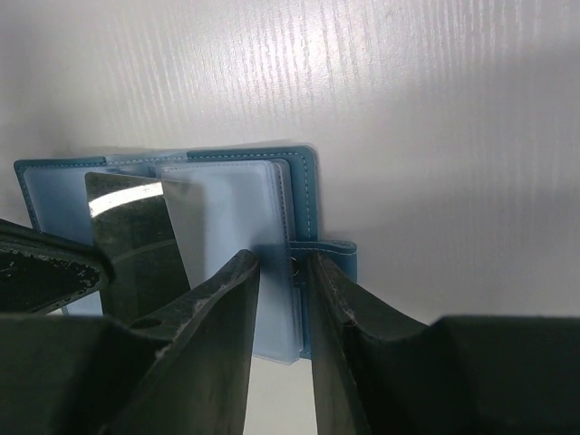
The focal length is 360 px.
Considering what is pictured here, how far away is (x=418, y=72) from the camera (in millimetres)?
123

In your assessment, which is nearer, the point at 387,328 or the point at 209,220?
the point at 387,328

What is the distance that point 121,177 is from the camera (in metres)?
0.157

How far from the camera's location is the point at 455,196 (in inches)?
5.20

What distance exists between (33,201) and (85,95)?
65 millimetres

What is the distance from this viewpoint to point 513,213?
5.02 inches

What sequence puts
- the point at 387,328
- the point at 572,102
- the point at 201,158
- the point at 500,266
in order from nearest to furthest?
the point at 387,328 → the point at 572,102 → the point at 500,266 → the point at 201,158

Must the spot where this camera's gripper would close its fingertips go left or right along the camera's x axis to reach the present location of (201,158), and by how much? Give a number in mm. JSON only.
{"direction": "left", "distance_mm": 36}

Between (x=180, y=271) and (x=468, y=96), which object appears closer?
(x=468, y=96)

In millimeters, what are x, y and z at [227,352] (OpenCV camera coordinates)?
(-14, 32, 81)

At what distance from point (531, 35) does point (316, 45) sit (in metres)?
0.069

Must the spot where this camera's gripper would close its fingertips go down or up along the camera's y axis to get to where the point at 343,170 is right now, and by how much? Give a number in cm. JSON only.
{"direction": "up", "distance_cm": 3.6}

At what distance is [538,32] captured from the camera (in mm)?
109

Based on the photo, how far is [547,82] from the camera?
11.2 centimetres

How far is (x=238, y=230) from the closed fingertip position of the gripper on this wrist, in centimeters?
2.2

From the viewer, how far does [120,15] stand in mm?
151

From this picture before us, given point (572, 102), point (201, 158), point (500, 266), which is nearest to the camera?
point (572, 102)

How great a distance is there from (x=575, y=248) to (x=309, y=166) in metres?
0.100

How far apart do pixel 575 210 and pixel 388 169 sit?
0.064 m

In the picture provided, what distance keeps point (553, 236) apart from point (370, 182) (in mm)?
67

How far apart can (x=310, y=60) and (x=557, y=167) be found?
0.308 feet

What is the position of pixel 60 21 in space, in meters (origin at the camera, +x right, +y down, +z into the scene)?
(-0.104, -0.089, 0.161)

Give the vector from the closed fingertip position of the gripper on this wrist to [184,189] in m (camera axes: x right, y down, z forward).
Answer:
(-0.042, -0.029, 0.003)

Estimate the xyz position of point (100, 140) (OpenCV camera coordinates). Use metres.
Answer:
(-0.093, -0.037, 0.176)

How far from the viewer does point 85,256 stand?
0.168 meters

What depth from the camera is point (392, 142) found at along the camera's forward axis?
0.133 m

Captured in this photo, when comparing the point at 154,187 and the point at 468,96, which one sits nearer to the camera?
the point at 468,96
